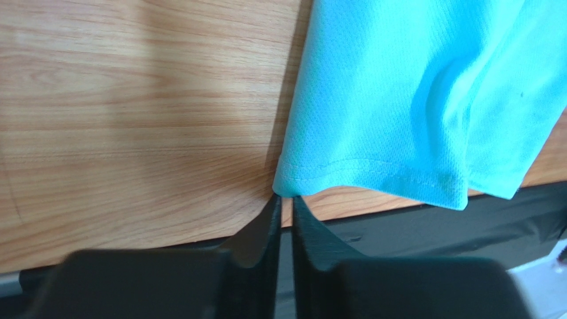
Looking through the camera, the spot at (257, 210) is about 6.0in away.
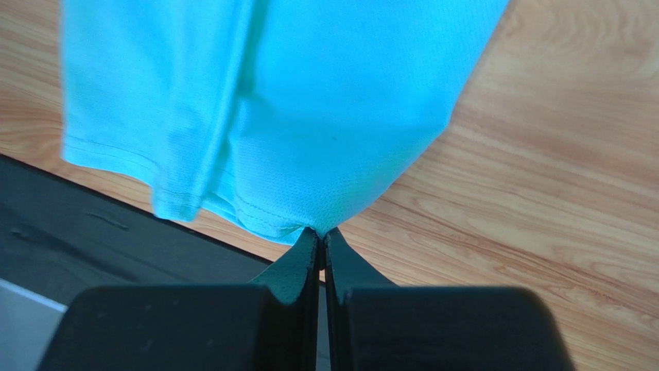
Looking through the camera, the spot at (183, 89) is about 6.9in away.
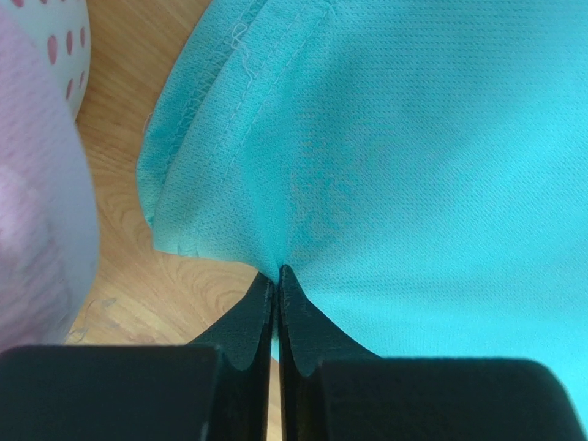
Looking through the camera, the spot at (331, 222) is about 6.0in away.
